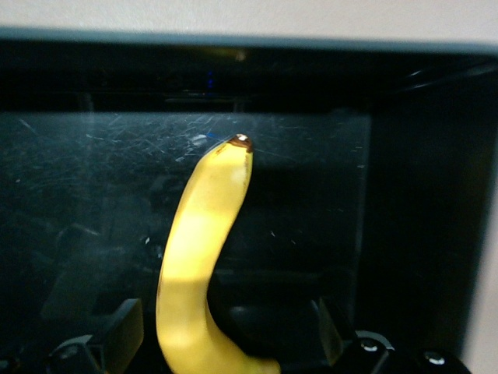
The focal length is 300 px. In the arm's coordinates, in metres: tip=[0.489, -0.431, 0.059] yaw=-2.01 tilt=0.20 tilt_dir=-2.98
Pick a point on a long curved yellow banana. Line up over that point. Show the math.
Long curved yellow banana: at (196, 273)
Going straight down, the gripper lands at: (227, 252)
Offset right in the image ≈ -0.020 m
Offset up in the image ≈ 0.004 m
Image right, in the arm's axes = (cos(yaw), sin(yaw)) = (cos(-2.01), sin(-2.01)) = (-0.425, -0.905)
Image up, in the arm's axes = (-sin(yaw), cos(yaw)) = (0.905, -0.425)
Move = offset right × image right + offset up × image up = -0.020 × (-0.425, -0.905) + 0.004 × (0.905, -0.425) = (0.012, 0.016) m
New position = tip + move = (0.489, -0.431) + (0.012, 0.016) = (0.501, -0.415) m
Distance to move = √(0.012² + 0.016²) = 0.02000 m
Lined up to begin with (within 0.02 m)? 0.02000 ≥ 0.02, so no
